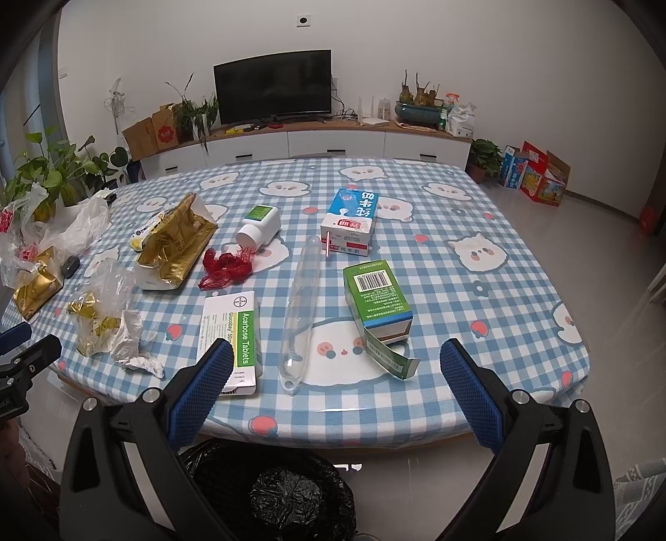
distance from the spot at (163, 84) to the open green carton at (377, 306) (centimeters): 207.3
the tipped white pill bottle at (260, 225) camera depth (centimeters): 33.7
the spot at (470, 227) camera range (centimeters): 40.9
the milk carton at (352, 221) / the tipped white pill bottle at (260, 225) distance (centimeters): 12.5
distance camera to the spot at (465, 472) (centimeters): 46.2
